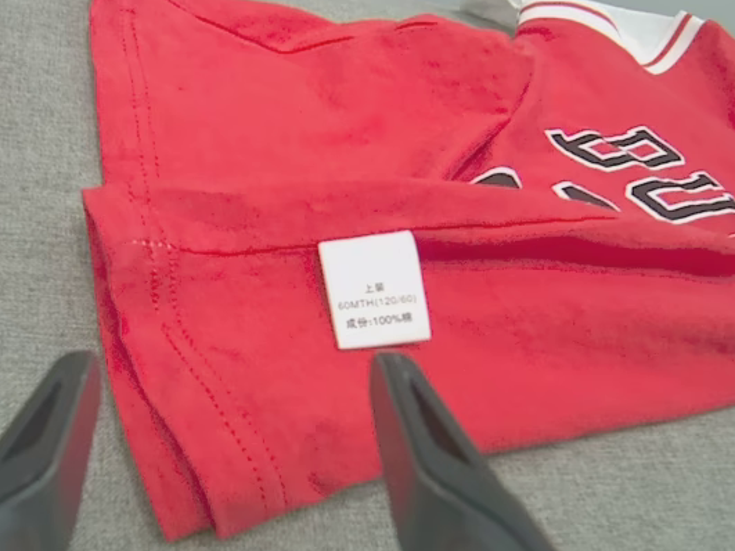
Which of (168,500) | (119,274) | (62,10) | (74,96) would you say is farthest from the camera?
(62,10)

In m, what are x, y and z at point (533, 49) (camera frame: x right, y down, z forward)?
(0.071, -0.100, 0.331)

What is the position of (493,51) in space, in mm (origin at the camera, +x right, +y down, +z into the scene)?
(51, -94, 312)

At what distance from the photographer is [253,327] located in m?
0.176

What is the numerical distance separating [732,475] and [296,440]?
0.478 feet

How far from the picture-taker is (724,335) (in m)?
0.242

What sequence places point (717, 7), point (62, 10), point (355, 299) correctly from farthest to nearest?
point (717, 7) → point (62, 10) → point (355, 299)

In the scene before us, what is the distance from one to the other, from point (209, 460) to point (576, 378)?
0.118 metres

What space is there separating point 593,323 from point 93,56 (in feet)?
0.612

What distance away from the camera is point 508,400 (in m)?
0.198

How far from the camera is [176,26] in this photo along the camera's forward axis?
0.258 meters

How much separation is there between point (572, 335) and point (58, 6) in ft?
0.736

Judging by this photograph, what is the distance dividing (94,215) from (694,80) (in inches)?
14.36

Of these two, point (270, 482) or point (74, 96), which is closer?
point (270, 482)

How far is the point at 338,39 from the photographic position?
0.292 meters

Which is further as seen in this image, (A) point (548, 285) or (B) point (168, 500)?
(A) point (548, 285)

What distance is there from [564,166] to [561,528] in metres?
0.161

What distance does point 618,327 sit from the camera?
0.226 metres

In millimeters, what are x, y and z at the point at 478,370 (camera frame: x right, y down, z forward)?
(30, 27, 200)

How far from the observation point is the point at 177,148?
0.705 ft

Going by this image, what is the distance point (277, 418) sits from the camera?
159 millimetres

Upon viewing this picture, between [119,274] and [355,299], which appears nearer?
[119,274]

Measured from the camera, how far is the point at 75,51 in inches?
9.40
